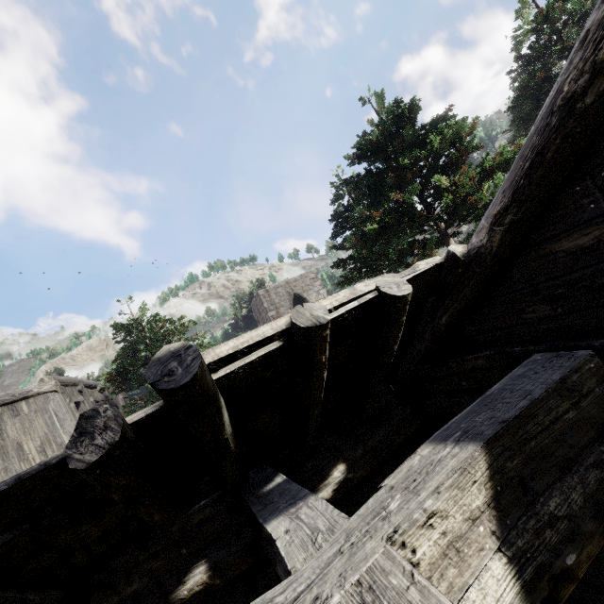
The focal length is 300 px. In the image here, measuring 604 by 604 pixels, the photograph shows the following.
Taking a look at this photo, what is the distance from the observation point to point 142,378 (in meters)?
12.5

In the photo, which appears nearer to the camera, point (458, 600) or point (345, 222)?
point (458, 600)

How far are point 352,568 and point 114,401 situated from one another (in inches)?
695

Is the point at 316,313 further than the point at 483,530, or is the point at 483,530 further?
the point at 316,313

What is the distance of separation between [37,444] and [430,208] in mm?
14402

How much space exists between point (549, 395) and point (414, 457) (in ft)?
3.00

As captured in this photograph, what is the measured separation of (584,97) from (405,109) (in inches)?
303

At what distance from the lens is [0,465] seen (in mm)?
9016

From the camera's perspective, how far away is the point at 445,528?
55.6 inches

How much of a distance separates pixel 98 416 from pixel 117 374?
1194 centimetres

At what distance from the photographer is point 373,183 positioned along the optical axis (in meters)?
9.64

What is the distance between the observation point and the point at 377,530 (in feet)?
4.58

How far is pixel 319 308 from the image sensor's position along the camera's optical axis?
214cm

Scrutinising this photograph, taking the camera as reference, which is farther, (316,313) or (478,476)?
(316,313)

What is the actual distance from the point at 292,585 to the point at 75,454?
3.79 ft

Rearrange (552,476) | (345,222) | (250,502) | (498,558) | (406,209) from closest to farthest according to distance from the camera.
(498,558) → (552,476) → (250,502) → (406,209) → (345,222)

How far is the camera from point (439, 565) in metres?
1.36

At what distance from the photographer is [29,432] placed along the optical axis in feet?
31.0

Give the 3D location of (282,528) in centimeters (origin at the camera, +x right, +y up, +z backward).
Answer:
(-12, -138, -184)

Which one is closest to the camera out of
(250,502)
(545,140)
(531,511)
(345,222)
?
(531,511)

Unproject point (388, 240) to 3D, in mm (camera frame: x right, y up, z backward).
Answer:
(3022, 2164, -10570)

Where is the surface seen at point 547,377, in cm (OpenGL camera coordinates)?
(164, -50, -201)

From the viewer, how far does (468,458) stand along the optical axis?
1560mm
